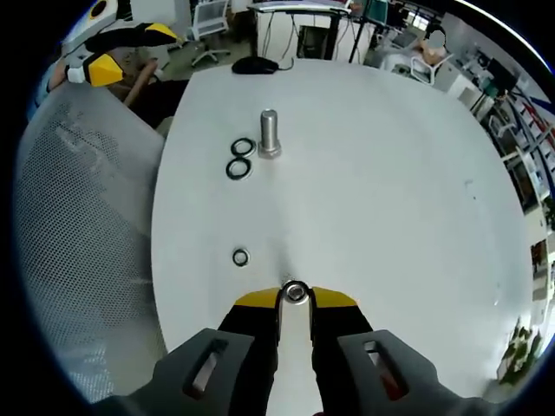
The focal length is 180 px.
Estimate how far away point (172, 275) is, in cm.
17.3
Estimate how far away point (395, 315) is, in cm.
16.8
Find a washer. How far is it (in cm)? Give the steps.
Position in the image: (239, 160)
Edges: (225, 168), (251, 168)
Apparent span = 251 − 225 = 26 px
Actual span ≈ 3.4 cm
Distance = focal length × actual span ÷ apparent span = 180 × 3.4 ÷ 26 = 23.5 cm
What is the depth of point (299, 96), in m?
0.31
